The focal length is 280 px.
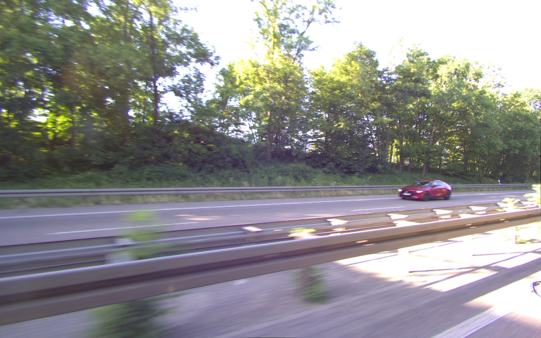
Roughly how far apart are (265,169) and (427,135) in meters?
24.7

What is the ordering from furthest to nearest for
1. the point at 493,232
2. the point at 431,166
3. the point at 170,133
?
the point at 431,166, the point at 170,133, the point at 493,232

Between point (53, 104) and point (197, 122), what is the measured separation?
8.18 metres

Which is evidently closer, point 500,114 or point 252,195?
point 252,195

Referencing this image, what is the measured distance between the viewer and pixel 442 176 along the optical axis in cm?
3634

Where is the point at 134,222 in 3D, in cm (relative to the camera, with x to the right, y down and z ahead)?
(-450, 161, 904)

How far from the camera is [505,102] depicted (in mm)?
38613

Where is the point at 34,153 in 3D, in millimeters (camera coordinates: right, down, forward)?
(-15223, -1100, 17742)

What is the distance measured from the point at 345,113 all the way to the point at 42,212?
93.0ft

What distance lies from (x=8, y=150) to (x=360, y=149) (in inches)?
1057

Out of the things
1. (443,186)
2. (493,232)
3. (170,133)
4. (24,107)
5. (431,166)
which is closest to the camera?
(493,232)

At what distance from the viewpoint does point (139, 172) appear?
60.1 ft

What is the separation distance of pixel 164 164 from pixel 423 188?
18319 millimetres

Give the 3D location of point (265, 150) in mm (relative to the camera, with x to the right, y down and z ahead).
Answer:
(-704, -1979, 27594)

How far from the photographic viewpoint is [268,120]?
23.8 m

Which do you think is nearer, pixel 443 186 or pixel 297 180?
pixel 443 186

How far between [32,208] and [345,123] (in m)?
22.8

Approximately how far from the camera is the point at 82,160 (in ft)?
60.4

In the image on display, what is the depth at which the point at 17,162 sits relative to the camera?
15.5 m

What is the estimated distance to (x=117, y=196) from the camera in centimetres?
1429

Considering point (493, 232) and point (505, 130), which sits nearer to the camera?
point (493, 232)

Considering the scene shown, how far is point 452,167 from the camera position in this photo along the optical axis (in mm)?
37438

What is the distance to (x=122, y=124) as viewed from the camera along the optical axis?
2028 cm
